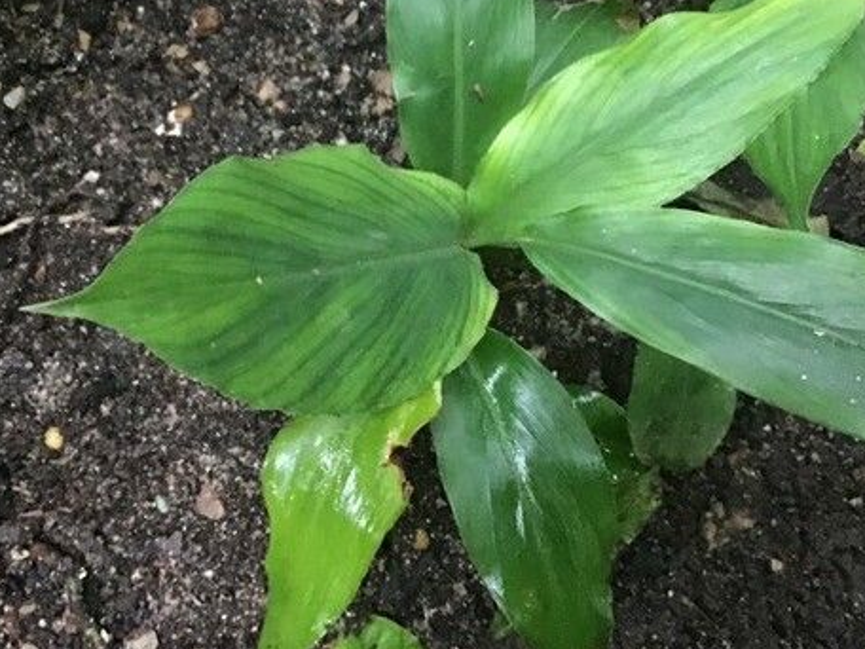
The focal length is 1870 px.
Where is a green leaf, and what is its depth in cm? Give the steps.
Pixel: (300, 283)
Opposite edges: (38, 310), (486, 283)
Apparent size = √((486 − 38)² + (310 − 283)²) = 449 px
Real size ≈ 10.9 cm
Depth = focal length × real size / apparent size = 1870 × 10.9 / 449 = 45.4 cm
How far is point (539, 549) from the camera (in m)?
0.495
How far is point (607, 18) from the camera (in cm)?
54.5
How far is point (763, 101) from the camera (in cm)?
45.0
